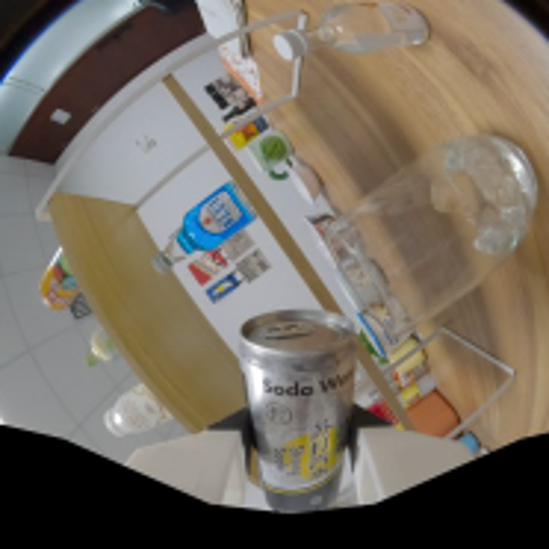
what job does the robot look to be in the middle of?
Handling a drink, maybe to pour over ice

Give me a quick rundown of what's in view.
A wrist camera view of a wooden surface with a clear cup of ice lying across the frame and a clear bottle near the top. A silver can with yellow markings is between the gripper's fingers at the bottom. Behind are a white and tan panel, a blue-labelled bottle and assorted colourful packages.

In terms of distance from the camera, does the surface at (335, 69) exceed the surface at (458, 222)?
yes

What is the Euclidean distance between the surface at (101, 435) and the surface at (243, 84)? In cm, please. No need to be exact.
197 cm

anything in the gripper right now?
A silver soda water can

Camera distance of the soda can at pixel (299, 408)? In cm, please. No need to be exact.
9 cm

